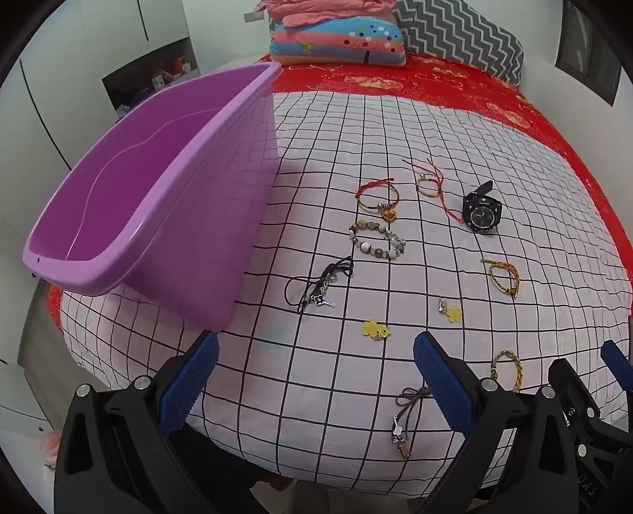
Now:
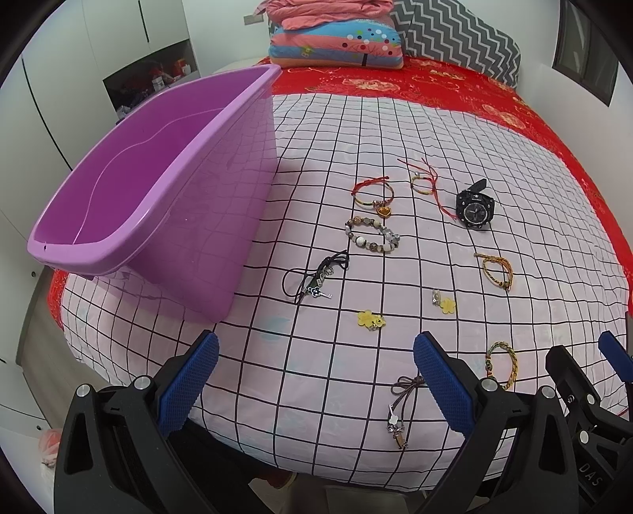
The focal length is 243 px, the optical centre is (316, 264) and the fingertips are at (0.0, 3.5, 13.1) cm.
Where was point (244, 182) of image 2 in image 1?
[244, 183]
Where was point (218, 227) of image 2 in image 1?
[218, 232]
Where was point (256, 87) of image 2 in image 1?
[257, 85]
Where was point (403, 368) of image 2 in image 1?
[408, 379]
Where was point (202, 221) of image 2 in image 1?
[201, 225]
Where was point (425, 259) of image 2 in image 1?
[431, 265]
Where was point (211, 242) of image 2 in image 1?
[211, 247]
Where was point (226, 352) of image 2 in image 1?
[227, 362]
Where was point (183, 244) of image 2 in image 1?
[182, 250]
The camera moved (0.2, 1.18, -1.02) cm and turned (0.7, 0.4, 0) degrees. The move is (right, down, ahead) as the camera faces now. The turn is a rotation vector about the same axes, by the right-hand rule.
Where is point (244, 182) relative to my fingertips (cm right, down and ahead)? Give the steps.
Same point in image 1: (244, 183)
Lens distortion: small
With the camera's turn undone = (244, 183) rotated by (-0.7, -0.4, 0) degrees = (242, 186)
Disparity in y = 186 - 182 = 4 px, too small to triangulate
Depth ≈ 25.6 cm
Right of the camera ≈ -8.2 cm
Down from the camera ≈ -9.3 cm
Offset = (right, down, depth) - fingertips = (-8.2, -9.3, 25.6) - (0.0, 3.5, 13.1) = (-8.2, -12.8, 12.5) cm
Between the fingers? no
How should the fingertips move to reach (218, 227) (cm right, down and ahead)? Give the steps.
Same point in image 1: (218, 232)
Lens distortion: small
With the camera's turn undone = (218, 232) rotated by (-0.7, -0.4, 0) degrees = (216, 235)
Disparity in y = 235 - 227 = 8 px, too small to triangulate
Depth ≈ 21.2 cm
Right of the camera ≈ -9.2 cm
Down from the camera ≈ -3.4 cm
Offset = (right, down, depth) - fingertips = (-9.2, -3.4, 21.2) - (0.0, 3.5, 13.1) = (-9.2, -6.9, 8.1) cm
Between the fingers? no
